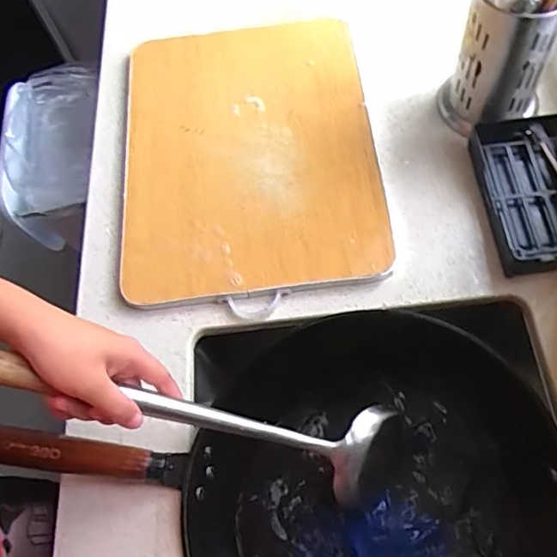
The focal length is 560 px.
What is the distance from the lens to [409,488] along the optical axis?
21.92 inches

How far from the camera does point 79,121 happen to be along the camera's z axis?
91.1 cm

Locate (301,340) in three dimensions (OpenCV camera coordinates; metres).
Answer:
(0.024, 0.061, 0.548)

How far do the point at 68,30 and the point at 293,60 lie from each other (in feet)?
2.612

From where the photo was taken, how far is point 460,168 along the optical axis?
0.646m

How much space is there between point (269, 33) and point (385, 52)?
59.1 centimetres

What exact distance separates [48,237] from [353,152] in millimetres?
482

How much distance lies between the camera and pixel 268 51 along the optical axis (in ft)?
2.441

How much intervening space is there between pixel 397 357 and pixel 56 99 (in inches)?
26.51

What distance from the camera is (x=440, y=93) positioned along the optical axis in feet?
2.251

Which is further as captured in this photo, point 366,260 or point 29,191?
point 29,191

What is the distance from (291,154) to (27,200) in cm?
38.3

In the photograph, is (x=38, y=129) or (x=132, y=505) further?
(x=38, y=129)

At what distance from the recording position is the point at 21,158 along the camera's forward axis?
801 mm

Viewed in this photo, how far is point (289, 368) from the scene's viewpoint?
55.8 cm

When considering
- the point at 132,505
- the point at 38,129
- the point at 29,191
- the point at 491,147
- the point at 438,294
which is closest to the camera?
the point at 132,505

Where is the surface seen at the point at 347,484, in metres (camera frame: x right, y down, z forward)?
(0.062, 0.181, 0.488)

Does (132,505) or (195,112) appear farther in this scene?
(195,112)

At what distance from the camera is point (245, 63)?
2.427ft

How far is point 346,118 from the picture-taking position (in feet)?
2.246

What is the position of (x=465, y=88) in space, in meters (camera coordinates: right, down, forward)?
(0.218, -0.219, 0.631)

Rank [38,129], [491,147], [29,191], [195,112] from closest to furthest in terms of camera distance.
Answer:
[491,147]
[195,112]
[29,191]
[38,129]

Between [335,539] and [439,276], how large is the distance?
286mm
